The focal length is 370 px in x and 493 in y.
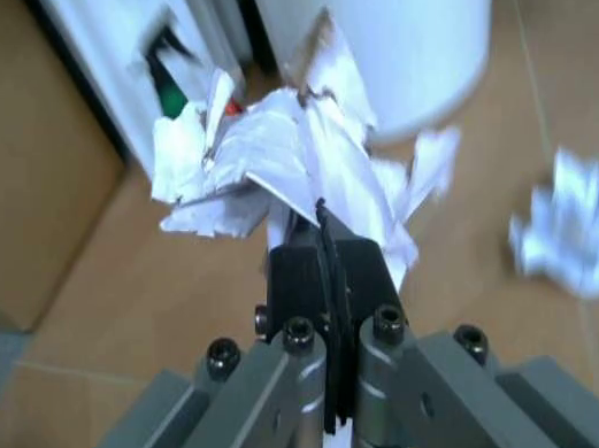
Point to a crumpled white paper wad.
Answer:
[281, 153]

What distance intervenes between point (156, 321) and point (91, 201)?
1.096ft

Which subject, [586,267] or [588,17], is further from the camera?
[588,17]

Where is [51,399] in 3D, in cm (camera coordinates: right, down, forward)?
(-36.5, 19.3, 52.1)

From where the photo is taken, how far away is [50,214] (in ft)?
2.178

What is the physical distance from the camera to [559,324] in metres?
0.348

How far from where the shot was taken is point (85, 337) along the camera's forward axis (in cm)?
56.8

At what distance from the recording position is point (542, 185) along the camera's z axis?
0.430 metres

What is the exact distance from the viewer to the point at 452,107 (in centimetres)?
55.2

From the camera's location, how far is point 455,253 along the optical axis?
423mm

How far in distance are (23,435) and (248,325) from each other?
0.354 meters

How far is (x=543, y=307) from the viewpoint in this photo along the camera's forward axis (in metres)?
0.362

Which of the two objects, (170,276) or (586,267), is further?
(170,276)

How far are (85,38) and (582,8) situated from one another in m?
0.742

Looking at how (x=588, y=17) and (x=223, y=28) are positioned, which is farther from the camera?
(x=223, y=28)

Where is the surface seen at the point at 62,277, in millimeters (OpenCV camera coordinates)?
(-449, 76, 679)

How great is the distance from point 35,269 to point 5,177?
0.420 ft

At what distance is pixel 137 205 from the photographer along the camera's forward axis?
722 mm
